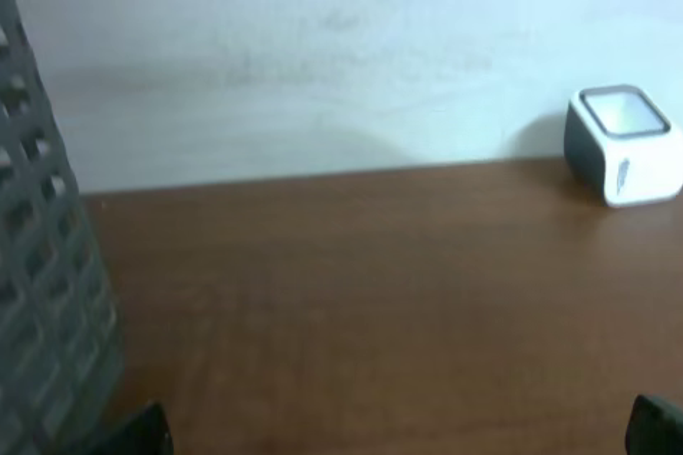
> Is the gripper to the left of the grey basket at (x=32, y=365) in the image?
No
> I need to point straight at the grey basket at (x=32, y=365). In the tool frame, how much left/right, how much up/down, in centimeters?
left 17.4, down 6.8
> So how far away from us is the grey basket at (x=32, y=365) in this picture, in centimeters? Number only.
21.8
